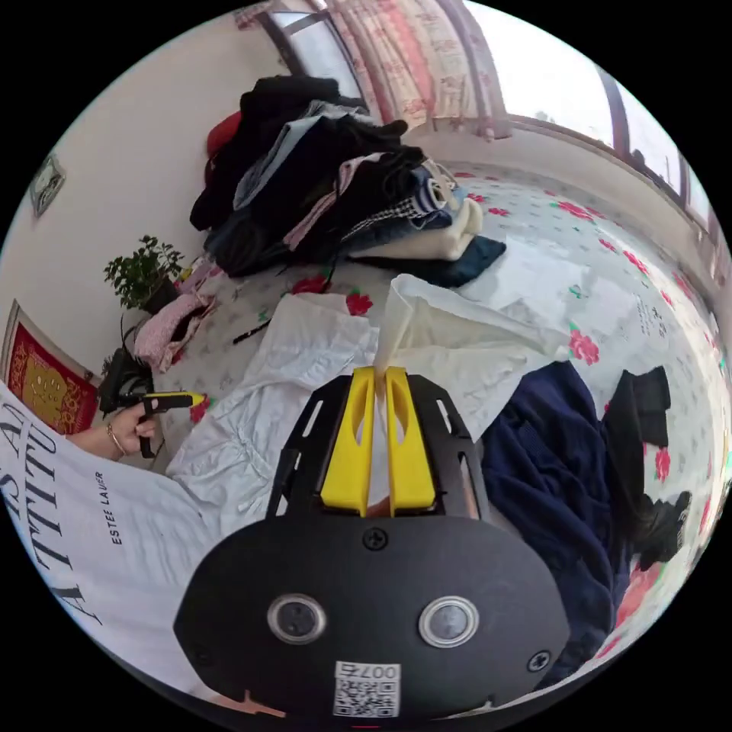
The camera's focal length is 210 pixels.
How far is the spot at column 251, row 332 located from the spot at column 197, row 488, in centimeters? 45.7
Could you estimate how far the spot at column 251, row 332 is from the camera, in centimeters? 60.0
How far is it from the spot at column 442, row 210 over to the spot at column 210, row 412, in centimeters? 72.8
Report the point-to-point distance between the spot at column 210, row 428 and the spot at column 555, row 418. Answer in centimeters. 70.5
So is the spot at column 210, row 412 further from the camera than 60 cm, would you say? no
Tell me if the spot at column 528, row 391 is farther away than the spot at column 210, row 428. no
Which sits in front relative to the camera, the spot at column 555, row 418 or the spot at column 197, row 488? spot at column 555, row 418
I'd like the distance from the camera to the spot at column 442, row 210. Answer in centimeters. 37.9
